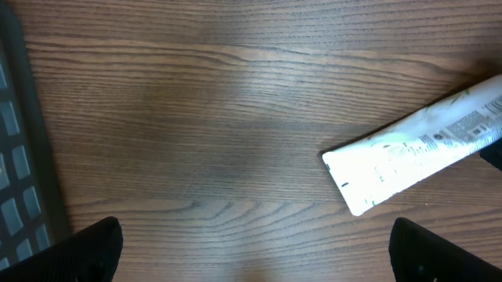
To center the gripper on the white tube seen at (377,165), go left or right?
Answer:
Pretty sure it's right.
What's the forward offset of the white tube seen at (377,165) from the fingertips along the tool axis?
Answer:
It's 0.160 m.
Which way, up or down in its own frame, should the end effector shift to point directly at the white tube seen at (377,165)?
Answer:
Move the gripper down.
